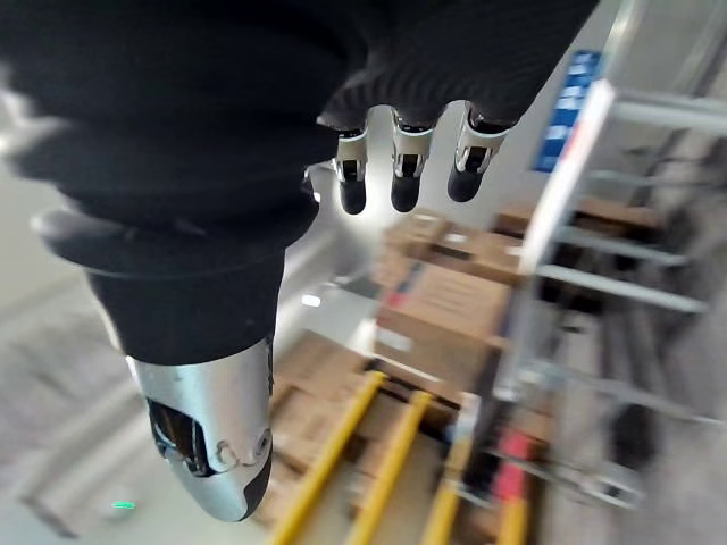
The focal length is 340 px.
The camera is separated from point (226, 279) by 3 in.
The distance from the camera to point (156, 337) is 3 in.
The camera's distance to point (153, 330) comes out to 3 in.
Seen from the camera, point (225, 327) lies at a depth of 3 in.
The z-distance from the camera to point (352, 186) is 6 in.
The depth of point (240, 393) is 4 in.
Measured point to point, point (235, 218) and point (240, 393) are 2 in apart.
Measured from the camera, point (235, 218) is 2 in away.
